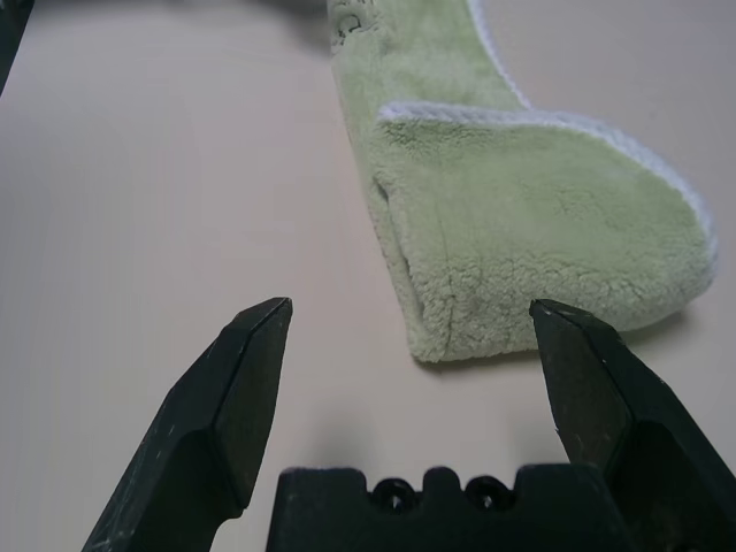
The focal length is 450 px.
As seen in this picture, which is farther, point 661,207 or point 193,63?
point 193,63

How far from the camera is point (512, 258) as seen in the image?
171mm

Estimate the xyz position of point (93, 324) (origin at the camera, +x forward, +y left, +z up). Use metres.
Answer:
(0.190, 0.115, -0.019)

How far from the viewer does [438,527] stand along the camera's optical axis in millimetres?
58

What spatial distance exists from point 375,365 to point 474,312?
0.051 meters

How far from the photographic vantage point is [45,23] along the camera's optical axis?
0.329 meters

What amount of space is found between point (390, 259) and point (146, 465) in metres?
0.160

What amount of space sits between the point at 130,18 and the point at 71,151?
0.527 feet

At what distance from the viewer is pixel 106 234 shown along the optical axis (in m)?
0.220

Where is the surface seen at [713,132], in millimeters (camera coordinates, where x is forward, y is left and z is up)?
(336, -263, 110)

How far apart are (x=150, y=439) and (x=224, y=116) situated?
25.4 cm

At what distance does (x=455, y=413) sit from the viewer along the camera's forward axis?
0.604 feet

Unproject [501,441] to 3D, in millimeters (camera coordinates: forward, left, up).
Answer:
(179, -55, -64)

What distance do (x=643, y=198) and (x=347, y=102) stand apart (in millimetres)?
177

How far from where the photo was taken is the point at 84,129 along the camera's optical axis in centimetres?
26.4

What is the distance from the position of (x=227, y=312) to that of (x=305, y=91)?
0.183 meters

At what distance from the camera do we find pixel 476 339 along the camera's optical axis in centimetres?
17.2

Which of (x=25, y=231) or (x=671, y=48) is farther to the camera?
(x=671, y=48)

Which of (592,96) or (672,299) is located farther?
(592,96)

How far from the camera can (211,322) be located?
197mm

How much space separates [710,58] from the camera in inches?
16.30
